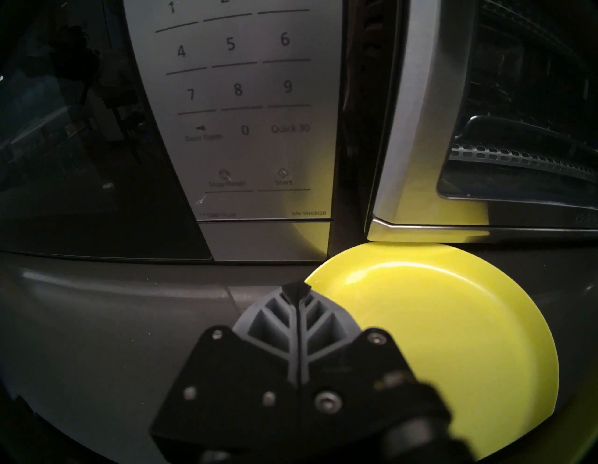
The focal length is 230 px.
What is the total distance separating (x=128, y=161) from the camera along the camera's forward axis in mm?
112

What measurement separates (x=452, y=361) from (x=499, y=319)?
0.051 m

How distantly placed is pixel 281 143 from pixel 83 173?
123 mm

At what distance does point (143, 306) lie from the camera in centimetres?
16.2

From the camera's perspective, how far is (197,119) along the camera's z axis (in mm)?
97

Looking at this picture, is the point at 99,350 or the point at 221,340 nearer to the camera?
the point at 221,340

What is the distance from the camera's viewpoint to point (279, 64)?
0.269 feet

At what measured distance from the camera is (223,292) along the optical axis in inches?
6.67

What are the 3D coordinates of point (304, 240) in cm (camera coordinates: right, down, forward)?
(0.6, 0.9, 15.2)

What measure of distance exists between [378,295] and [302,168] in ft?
0.357

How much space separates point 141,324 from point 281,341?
5.15 inches

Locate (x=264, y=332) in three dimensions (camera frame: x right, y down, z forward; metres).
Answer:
(-0.013, 0.043, 0.090)

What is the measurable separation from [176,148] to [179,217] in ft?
0.161

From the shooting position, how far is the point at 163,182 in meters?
0.121

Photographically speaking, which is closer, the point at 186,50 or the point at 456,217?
the point at 186,50

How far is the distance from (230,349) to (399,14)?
0.469 feet

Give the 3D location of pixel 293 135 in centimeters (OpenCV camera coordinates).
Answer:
(-0.1, -4.2, 10.3)

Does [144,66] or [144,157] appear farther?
[144,157]

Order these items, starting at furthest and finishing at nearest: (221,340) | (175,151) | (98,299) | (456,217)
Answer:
(98,299) > (456,217) > (175,151) > (221,340)

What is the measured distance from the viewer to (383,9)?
8.3 centimetres

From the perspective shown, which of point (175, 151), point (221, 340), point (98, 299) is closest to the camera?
point (221, 340)

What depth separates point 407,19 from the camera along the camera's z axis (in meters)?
0.076

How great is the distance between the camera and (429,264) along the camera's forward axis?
169 millimetres
